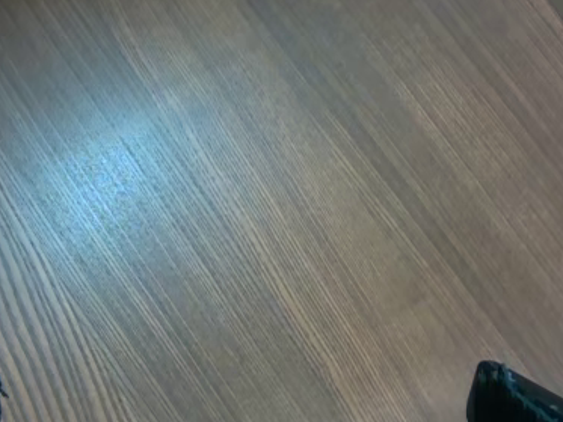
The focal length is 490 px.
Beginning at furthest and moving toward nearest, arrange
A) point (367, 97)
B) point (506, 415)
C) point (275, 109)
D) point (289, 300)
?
1. point (367, 97)
2. point (275, 109)
3. point (289, 300)
4. point (506, 415)

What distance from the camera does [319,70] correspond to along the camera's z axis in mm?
402

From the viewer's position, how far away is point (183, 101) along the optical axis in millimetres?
363

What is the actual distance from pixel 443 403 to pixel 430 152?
0.192 metres

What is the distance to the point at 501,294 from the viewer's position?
1.297 ft

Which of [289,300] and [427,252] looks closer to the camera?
[289,300]

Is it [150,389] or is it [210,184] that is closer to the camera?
[150,389]

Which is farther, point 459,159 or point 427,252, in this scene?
point 459,159

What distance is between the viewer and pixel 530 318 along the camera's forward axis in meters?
0.397

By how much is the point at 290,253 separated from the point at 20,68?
0.774 feet

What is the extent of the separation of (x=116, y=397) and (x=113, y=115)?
19.4 cm

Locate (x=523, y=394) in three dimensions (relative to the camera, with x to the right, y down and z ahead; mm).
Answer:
(39, 30, 82)

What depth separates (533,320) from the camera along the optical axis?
1.304 feet

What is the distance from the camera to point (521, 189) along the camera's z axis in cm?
42.6

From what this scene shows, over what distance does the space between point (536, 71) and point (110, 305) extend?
41.8cm

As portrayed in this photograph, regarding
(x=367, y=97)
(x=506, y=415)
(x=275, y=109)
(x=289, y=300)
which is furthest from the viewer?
(x=367, y=97)

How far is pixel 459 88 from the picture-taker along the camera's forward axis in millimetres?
435

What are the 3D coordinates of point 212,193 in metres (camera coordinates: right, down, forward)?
(-0.051, -0.013, 0.352)

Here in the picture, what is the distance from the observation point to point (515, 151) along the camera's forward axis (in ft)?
1.423

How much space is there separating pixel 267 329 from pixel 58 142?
7.72 inches

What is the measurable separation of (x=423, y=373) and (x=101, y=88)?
312 mm

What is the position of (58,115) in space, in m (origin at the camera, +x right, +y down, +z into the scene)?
(-0.159, -0.068, 0.335)

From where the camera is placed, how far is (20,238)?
30.9 cm
